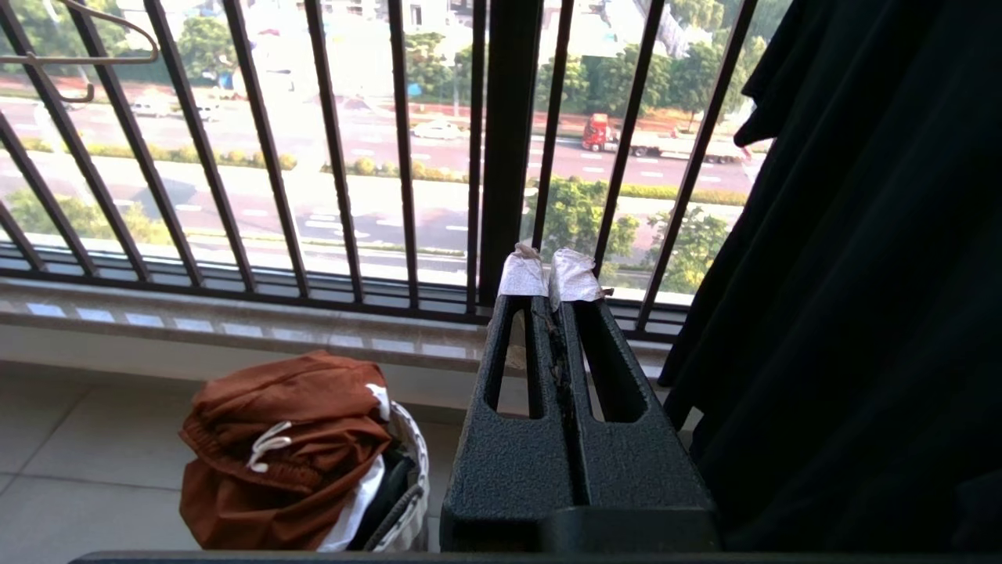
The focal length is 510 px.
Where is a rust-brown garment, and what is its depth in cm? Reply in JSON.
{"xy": [248, 510], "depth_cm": 69.3}
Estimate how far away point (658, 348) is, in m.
1.117
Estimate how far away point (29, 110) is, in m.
0.913
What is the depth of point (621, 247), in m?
1.056
